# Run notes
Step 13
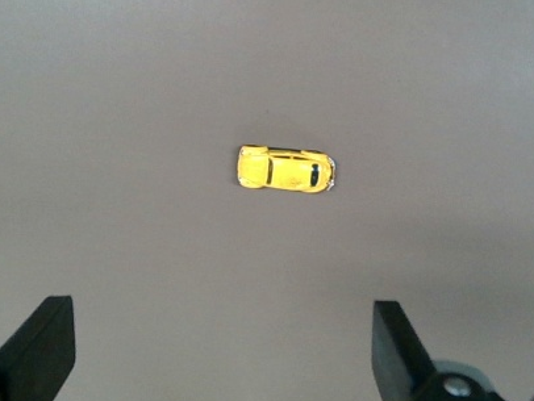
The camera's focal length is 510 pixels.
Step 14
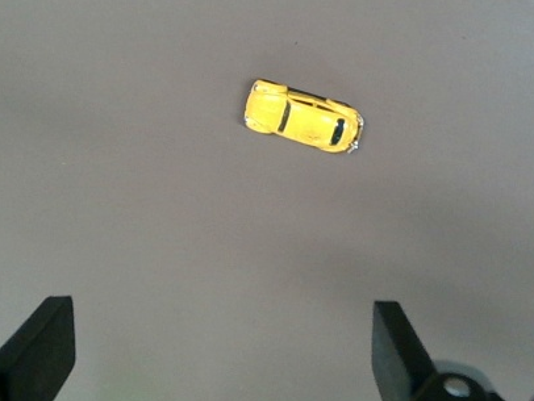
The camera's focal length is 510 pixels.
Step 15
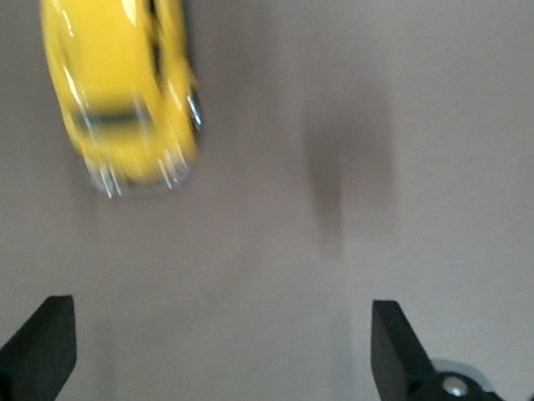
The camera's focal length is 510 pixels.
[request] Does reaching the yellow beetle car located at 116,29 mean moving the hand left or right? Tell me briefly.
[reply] The yellow beetle car located at 116,29? left.
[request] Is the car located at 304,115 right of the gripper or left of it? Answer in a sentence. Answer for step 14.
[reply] That's right.
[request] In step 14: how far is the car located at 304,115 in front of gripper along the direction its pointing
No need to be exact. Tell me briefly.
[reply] 30 cm or so.
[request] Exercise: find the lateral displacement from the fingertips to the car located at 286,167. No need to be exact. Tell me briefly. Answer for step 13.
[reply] Should be 4 cm to the right.
